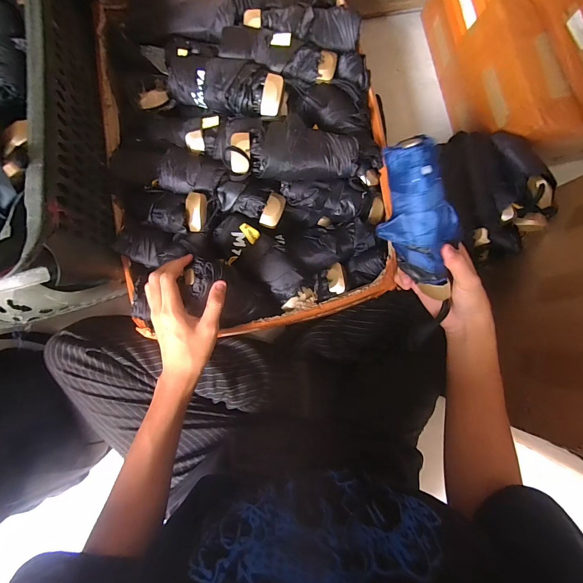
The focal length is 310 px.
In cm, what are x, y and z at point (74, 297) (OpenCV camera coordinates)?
(-25.9, 0.7, 37.0)

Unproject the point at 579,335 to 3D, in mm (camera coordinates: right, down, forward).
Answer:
(329, 50, 354)

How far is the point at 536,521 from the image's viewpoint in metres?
0.28

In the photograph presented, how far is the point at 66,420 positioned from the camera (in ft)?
1.66

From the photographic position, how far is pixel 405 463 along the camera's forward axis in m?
0.47

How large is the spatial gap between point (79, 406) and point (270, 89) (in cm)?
54.8

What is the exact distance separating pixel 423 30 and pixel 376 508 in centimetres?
91.0

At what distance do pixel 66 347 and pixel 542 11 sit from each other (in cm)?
90.6

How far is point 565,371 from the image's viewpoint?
344 millimetres

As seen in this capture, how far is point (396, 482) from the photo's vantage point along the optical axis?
0.45m

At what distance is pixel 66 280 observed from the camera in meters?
0.37

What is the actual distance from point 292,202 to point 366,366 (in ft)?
0.97

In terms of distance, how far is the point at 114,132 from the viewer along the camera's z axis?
0.47 metres

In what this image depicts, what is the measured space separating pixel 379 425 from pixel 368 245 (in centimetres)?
28.6

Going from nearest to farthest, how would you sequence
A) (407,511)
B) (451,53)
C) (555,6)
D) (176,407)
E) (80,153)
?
(407,511) < (176,407) < (80,153) < (555,6) < (451,53)

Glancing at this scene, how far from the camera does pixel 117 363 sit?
18.43 inches

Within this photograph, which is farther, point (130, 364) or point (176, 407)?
point (130, 364)

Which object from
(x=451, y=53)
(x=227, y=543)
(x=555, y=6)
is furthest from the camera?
(x=451, y=53)

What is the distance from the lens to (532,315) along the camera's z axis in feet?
1.41

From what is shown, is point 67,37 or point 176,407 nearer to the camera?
point 176,407

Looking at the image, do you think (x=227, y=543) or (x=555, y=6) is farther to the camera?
(x=555, y=6)

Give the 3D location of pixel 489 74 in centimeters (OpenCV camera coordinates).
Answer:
(34.8, -38.2, 54.5)

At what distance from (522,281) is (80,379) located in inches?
27.14
